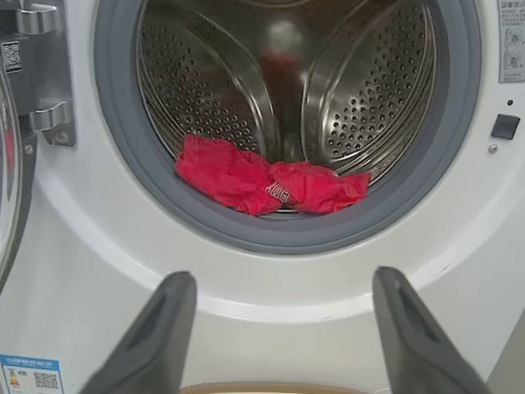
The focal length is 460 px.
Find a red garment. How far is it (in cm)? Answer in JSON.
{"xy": [250, 183], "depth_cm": 52.1}
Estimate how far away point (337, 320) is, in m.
0.50
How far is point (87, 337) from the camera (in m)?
0.50
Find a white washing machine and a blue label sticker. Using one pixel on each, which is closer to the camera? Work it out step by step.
White washing machine: pixel (387, 27), depth ≈ 68.2 cm
Blue label sticker: pixel (34, 385), depth ≈ 53.5 cm
Comparison: 53.5 < 68.2
Answer: blue label sticker
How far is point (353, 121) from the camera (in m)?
0.74
